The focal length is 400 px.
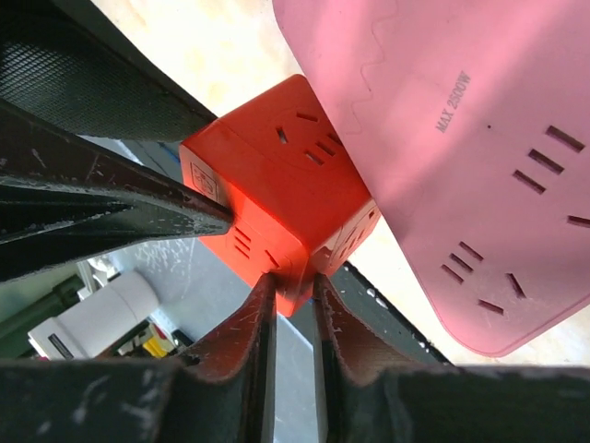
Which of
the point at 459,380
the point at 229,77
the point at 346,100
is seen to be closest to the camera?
the point at 459,380

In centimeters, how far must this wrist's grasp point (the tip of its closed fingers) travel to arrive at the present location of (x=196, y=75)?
17.9

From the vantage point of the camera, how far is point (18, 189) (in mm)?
98

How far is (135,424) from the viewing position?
0.031m

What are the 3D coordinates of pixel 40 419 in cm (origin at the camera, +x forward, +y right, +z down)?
(3.2, -2.0, 1.6)

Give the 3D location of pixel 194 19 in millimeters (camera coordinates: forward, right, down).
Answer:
(238, -59, -119)

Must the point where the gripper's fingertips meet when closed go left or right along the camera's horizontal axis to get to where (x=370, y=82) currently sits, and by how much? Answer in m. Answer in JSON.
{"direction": "right", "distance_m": 0.018}

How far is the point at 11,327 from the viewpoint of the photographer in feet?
10.299

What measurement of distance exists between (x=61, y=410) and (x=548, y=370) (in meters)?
0.041

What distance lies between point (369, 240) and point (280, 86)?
117 millimetres

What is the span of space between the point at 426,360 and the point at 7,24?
26.3cm

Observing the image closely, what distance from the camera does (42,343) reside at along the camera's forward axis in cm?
53.0

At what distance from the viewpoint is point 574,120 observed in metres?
0.073

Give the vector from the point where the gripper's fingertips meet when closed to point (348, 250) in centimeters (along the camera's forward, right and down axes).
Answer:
(0.2, 1.9, -1.0)

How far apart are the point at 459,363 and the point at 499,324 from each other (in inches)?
5.59

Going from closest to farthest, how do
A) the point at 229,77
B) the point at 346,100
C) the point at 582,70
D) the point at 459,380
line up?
the point at 459,380
the point at 582,70
the point at 346,100
the point at 229,77

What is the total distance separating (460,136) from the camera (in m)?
0.092

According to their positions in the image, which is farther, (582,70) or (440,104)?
(440,104)

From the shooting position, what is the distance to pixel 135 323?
0.615 meters

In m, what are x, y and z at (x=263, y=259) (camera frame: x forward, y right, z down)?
(0.142, -0.011, 0.014)

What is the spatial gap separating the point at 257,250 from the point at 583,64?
0.104 meters

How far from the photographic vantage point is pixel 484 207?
98 mm

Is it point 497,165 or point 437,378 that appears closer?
point 437,378

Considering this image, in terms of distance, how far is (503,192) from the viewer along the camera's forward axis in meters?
0.092

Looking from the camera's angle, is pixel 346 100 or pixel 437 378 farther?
pixel 346 100

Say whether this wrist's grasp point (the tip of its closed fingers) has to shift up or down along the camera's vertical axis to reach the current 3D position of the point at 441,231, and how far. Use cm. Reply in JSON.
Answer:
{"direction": "up", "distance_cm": 1.9}
